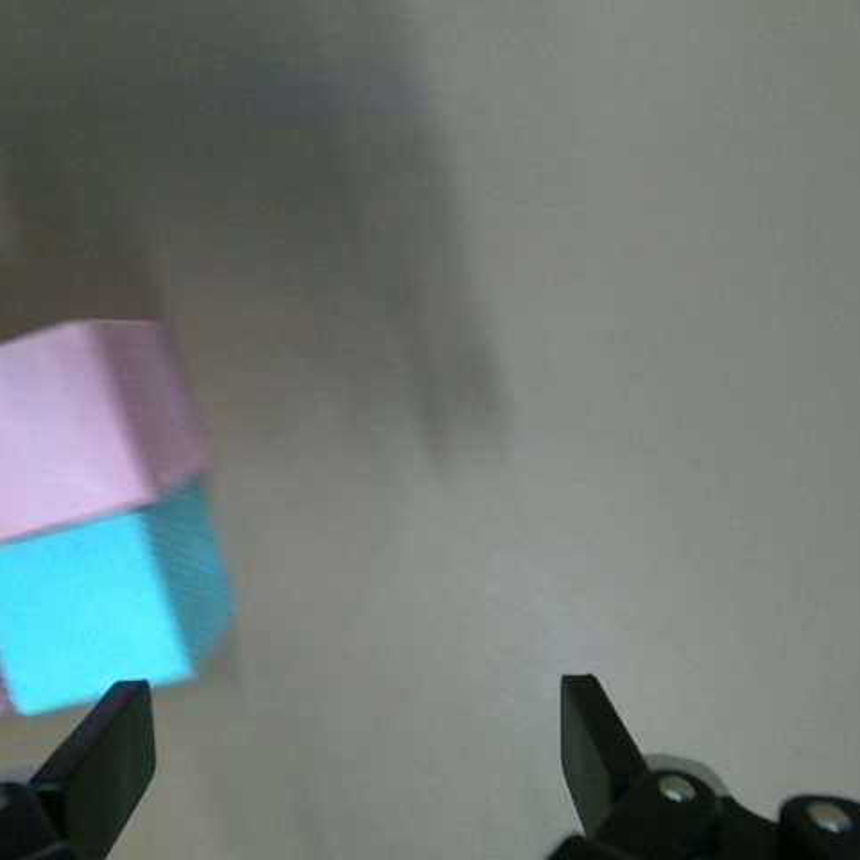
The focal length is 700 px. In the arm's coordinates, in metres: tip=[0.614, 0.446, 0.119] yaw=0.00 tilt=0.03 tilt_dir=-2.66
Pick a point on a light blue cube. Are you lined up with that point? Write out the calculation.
Light blue cube: at (86, 619)
Going straight down, the gripper lands at: (381, 543)
Gap right in the picture ~ -0.088 m
Gap up in the picture ~ -0.004 m
Picture right, in the arm's axes = (cos(yaw), sin(yaw)) = (cos(0.00), sin(0.00)) = (1.000, 0.000)
Picture up, in the arm's axes = (-sin(yaw), cos(yaw)) = (0.000, 1.000)
Move = gap right * picture right + gap up * picture up = -0.088 * (1.000, 0.000) + (-0.004) * (0.000, 1.000) = (-0.088, -0.004) m
New position = tip + move = (0.614, 0.446) + (-0.088, -0.004) = (0.526, 0.442) m
Distance to move = sqrt((-0.088)**2 + (-0.004)**2) = 0.088 m
Lined up (within 0.02 m)? 0.088 >= 0.02, so no
